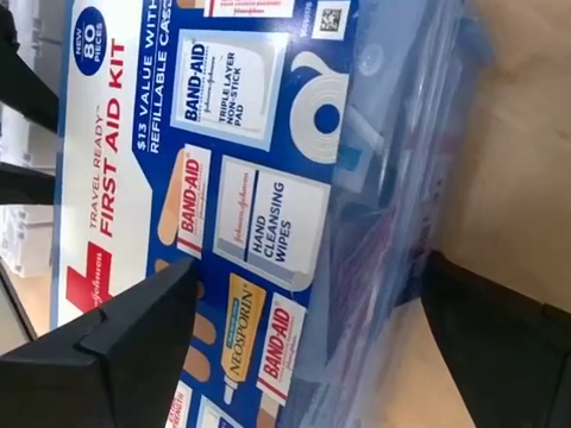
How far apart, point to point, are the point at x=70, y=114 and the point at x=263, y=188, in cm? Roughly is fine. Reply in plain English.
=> distance from the point at x=70, y=114 to the point at x=263, y=188 is roughly 8cm
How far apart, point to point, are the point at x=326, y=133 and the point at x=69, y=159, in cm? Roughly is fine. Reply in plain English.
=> distance from the point at x=326, y=133 to the point at x=69, y=159 is roughly 10cm
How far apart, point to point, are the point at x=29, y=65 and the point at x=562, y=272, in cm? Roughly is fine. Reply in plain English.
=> distance from the point at x=29, y=65 to the point at x=562, y=272 is roughly 19cm
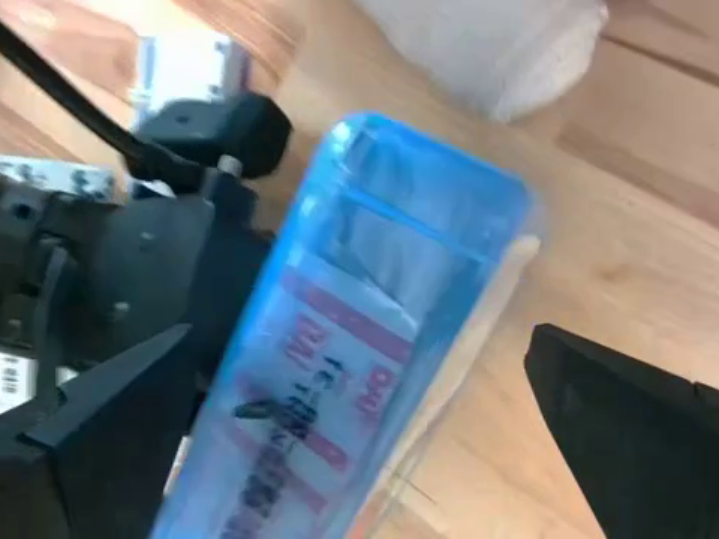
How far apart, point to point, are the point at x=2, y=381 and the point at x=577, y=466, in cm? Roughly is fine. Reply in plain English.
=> distance from the point at x=2, y=381 to the point at x=577, y=466 is roughly 30cm
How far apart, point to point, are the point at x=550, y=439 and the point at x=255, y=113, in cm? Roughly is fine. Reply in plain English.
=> distance from the point at x=550, y=439 to the point at x=255, y=113 is roughly 19cm
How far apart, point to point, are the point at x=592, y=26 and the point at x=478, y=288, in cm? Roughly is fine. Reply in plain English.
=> distance from the point at x=592, y=26 to the point at x=478, y=288 is roughly 13cm
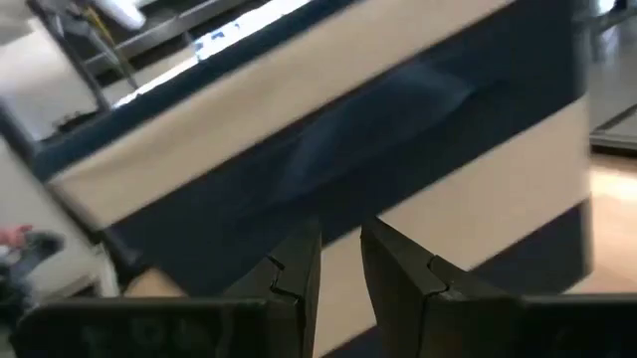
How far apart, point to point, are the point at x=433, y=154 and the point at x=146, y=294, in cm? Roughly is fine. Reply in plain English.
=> distance from the point at x=433, y=154 to the point at x=146, y=294 is roughly 64cm
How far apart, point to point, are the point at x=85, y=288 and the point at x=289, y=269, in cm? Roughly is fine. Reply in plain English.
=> distance from the point at x=85, y=288 to the point at x=289, y=269 is roughly 90cm
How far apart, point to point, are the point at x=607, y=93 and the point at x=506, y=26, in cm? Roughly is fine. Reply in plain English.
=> distance from the point at x=607, y=93 to the point at x=506, y=26 is roughly 278cm
